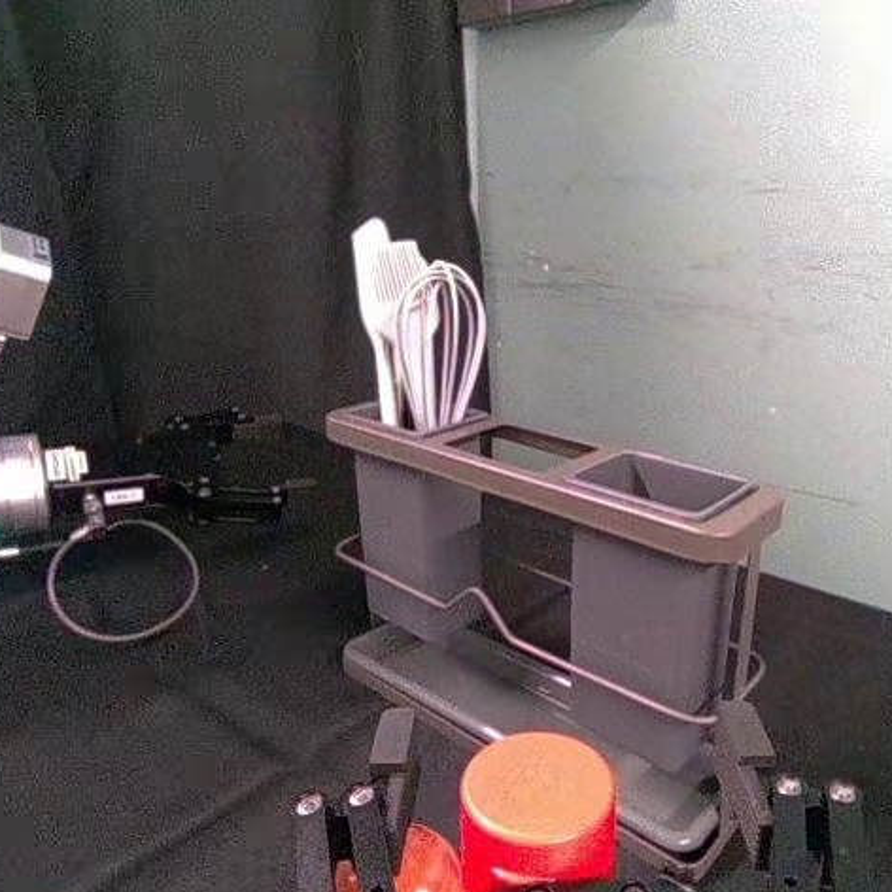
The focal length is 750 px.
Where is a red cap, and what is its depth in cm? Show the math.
Pixel: (537, 792)
Edges: (462, 815), (615, 815)
Size in the image = 615 − 462 = 153 px
Real size ≈ 2.9 cm
Depth = focal length × real size / size in the image = 750 × 2.9 / 153 = 14.2 cm
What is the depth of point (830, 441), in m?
0.809
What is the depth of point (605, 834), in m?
0.139
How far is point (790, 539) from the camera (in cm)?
87.5
